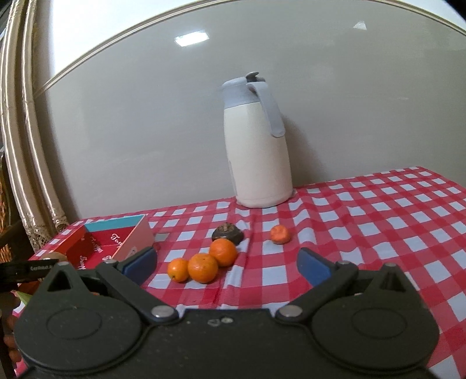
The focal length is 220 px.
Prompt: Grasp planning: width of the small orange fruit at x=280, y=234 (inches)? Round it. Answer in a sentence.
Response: The physical width of the small orange fruit at x=280, y=234 comes out to 1 inch.

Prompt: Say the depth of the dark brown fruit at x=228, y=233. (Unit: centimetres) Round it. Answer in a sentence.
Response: The dark brown fruit at x=228, y=233 lies at roughly 32 centimetres from the camera.

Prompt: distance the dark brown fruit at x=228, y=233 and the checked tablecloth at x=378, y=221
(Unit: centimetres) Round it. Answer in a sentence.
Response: The actual distance between the dark brown fruit at x=228, y=233 and the checked tablecloth at x=378, y=221 is close to 24 centimetres.

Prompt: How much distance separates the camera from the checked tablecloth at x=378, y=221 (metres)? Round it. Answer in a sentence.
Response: The distance from the camera to the checked tablecloth at x=378, y=221 is 0.28 metres.

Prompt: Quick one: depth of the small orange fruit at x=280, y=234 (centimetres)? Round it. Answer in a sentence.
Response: Measured from the camera, the small orange fruit at x=280, y=234 is 30 centimetres away.

